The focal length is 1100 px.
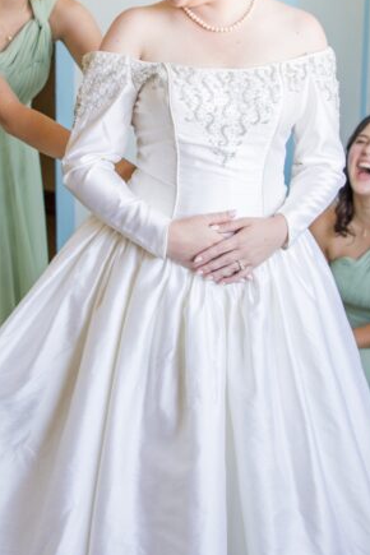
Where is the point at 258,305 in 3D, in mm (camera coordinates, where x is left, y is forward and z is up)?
(-132, 2029, -49)

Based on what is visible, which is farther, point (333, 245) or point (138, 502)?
point (333, 245)

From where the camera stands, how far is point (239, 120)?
2015mm

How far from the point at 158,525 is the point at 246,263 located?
1.57 ft

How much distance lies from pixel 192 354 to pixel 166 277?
15 cm

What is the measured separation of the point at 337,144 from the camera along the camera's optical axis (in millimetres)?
2120

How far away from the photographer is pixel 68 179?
202cm

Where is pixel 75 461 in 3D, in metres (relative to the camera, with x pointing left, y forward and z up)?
(0.19, 1.96, -0.32)

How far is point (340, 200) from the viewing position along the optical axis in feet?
10.9

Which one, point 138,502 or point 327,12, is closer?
point 138,502

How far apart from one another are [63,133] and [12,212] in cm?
51

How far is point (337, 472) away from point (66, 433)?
51 centimetres

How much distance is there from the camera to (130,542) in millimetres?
1969

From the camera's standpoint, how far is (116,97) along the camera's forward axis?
6.62 ft

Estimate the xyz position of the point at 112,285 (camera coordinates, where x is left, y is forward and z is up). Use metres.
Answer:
(0.13, 2.05, -0.01)

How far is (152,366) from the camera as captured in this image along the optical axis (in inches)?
78.4

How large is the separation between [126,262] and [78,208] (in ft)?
6.54

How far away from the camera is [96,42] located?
2870mm

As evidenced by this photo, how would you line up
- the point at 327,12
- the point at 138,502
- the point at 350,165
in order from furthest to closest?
the point at 327,12, the point at 350,165, the point at 138,502

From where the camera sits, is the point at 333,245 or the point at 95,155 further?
the point at 333,245

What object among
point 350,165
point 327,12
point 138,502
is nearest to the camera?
point 138,502

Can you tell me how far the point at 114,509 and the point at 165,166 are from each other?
0.62m

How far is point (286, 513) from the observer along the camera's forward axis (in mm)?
2021
